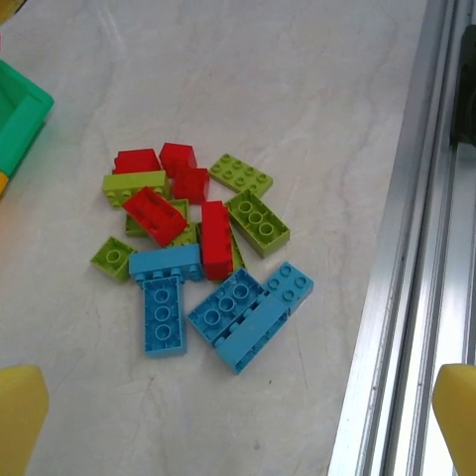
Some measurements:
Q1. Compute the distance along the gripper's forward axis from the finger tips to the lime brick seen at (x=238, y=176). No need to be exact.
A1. 326 millimeters

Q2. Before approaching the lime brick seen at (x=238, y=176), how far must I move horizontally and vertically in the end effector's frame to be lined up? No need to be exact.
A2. right 2 millimeters, then down 47 millimeters

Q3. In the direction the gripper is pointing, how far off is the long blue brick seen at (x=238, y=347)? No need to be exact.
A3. 162 millimeters

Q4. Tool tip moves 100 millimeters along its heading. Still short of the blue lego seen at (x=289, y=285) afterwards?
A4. yep

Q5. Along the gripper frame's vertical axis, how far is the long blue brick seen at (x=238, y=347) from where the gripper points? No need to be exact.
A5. down 131 millimeters

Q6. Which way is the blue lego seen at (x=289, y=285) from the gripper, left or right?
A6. right

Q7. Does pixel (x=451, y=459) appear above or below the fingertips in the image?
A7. below

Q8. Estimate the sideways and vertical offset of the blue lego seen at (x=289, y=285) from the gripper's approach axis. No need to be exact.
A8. right 44 millimeters, then down 107 millimeters

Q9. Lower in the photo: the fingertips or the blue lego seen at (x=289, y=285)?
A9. the fingertips

